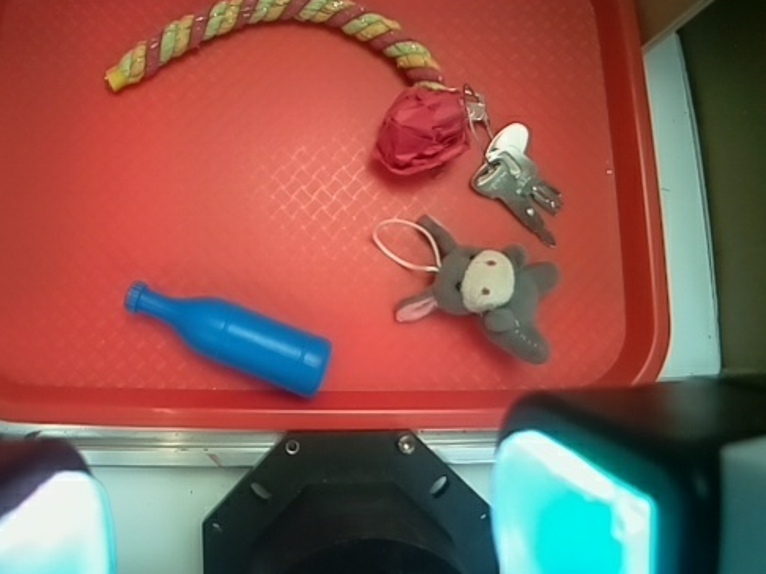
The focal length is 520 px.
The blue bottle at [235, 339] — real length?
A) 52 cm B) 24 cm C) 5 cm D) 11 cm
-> D
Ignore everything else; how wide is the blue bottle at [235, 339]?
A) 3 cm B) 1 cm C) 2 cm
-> A
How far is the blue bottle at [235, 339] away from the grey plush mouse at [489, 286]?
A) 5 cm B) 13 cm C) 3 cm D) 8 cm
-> B
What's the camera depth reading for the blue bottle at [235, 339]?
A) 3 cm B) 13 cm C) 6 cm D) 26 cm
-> D
